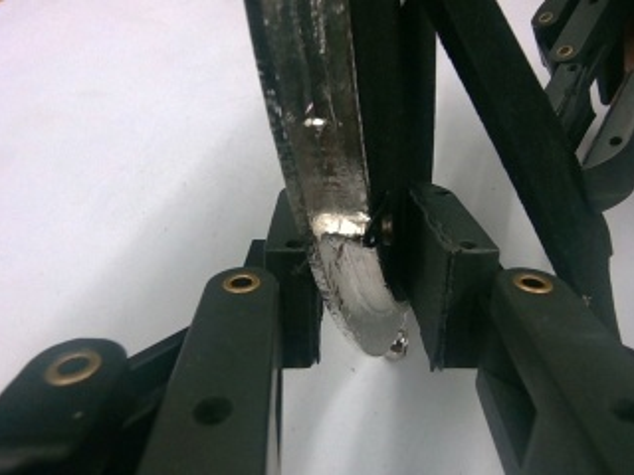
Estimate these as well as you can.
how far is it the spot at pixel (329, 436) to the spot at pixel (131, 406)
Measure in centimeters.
8.6
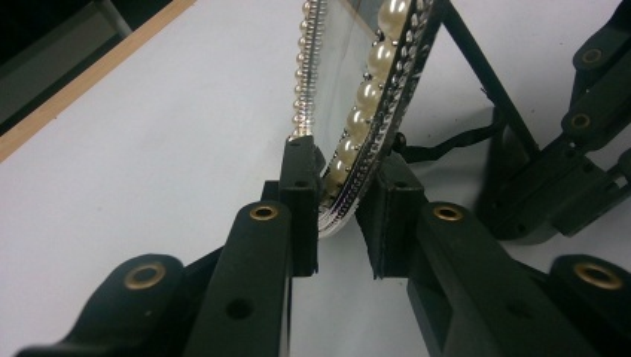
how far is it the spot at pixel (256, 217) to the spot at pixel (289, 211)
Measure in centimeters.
0.8
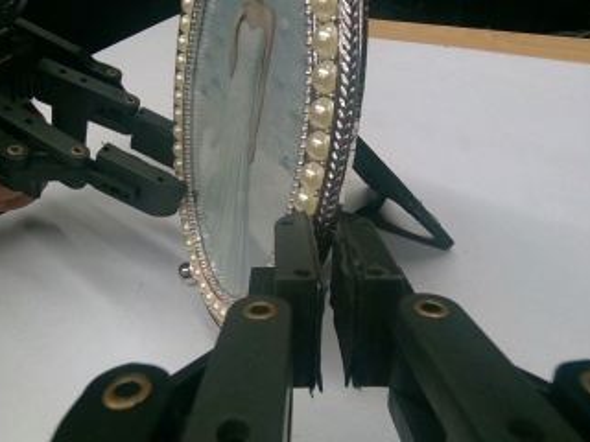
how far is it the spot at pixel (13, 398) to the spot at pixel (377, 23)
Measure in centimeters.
46.0
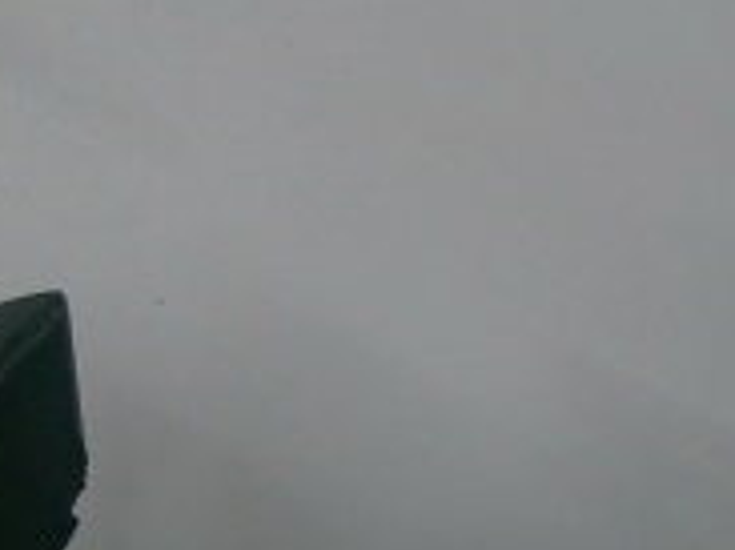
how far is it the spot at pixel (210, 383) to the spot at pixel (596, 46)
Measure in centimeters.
13.0
